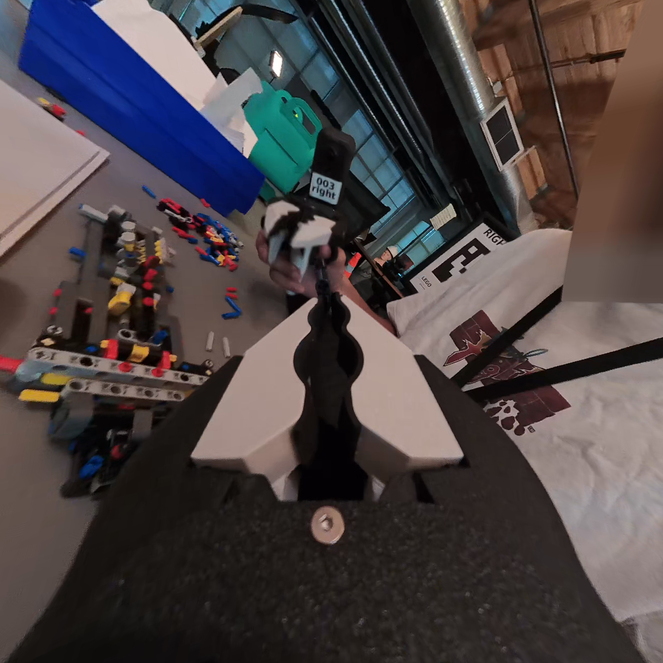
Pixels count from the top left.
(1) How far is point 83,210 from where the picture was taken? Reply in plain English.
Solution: The estimated depth of point 83,210 from the camera is 8.6 inches.
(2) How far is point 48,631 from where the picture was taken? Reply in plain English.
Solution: The estimated depth of point 48,631 from the camera is 1.6 inches.
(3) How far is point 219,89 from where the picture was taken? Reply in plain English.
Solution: The estimated depth of point 219,89 from the camera is 17.6 inches.
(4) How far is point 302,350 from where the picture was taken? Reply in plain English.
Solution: The estimated depth of point 302,350 from the camera is 3.9 inches.
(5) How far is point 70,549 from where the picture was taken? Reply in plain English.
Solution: The estimated depth of point 70,549 from the camera is 4.3 inches.
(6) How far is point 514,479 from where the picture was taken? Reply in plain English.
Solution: The estimated depth of point 514,479 from the camera is 2.4 inches.
